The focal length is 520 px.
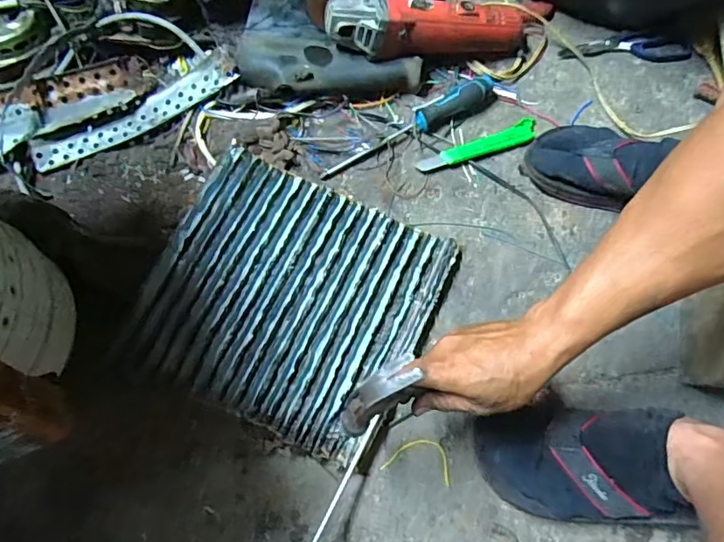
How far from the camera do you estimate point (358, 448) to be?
1.754ft

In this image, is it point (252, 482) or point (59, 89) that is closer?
point (252, 482)

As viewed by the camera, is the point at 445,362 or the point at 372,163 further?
the point at 372,163

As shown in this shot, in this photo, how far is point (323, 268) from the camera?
23.52 inches

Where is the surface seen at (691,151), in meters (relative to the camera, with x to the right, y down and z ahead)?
(0.218, -0.079, 0.342)

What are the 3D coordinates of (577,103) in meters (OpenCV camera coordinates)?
(0.294, -0.229, 0.706)

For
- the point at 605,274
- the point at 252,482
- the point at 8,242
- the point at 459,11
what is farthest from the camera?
the point at 459,11

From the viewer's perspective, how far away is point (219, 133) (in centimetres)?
64.9

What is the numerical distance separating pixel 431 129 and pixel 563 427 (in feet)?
1.327

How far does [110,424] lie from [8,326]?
0.144m

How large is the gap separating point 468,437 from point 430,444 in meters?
0.041

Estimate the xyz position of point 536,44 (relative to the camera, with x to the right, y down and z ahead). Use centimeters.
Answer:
(25.3, -33.0, 75.1)

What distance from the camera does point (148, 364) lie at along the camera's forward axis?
0.551 m

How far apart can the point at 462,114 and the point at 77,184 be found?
513 millimetres

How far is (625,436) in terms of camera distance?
0.493 m

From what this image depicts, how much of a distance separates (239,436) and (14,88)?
52.2cm

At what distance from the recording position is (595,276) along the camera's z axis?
0.385 metres

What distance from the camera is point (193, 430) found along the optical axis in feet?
1.806

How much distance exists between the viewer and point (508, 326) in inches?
17.28

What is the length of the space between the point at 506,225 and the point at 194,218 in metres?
0.378

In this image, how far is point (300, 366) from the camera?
0.559 metres

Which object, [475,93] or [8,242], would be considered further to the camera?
[475,93]

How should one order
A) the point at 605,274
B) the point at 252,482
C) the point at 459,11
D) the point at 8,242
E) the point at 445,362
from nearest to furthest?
the point at 605,274 < the point at 445,362 < the point at 8,242 < the point at 252,482 < the point at 459,11
